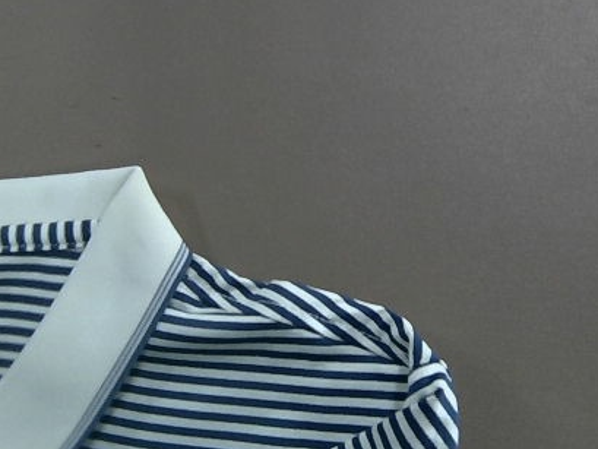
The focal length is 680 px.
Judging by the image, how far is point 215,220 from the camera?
0.272 metres

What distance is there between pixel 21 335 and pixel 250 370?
0.303ft

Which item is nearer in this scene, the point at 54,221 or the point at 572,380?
the point at 572,380

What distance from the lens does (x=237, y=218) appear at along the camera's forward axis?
0.887 ft

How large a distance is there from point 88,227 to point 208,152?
5.5 cm

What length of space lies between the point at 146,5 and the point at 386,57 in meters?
0.108

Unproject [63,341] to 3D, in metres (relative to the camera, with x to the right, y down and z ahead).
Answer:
(-0.088, 0.044, 0.266)

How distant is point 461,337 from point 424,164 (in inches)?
2.62

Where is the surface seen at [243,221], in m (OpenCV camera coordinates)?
(-0.022, -0.001, 0.270)

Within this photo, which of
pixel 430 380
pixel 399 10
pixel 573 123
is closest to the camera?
pixel 430 380

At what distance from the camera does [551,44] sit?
0.845ft

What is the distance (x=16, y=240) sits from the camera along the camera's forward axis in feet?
0.920

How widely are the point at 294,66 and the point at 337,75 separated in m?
0.018

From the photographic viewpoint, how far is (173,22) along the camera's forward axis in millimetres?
290

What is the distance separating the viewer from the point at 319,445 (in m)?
0.244

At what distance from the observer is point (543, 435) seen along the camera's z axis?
0.771ft

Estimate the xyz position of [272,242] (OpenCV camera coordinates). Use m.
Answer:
(-0.010, 0.007, 0.266)

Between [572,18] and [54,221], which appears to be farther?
[54,221]

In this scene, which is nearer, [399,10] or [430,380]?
[430,380]

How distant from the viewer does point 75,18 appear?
0.299m

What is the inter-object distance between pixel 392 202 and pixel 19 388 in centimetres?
15.6

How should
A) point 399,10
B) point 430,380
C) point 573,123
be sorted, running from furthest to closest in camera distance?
point 399,10 > point 573,123 > point 430,380

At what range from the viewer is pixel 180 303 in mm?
262
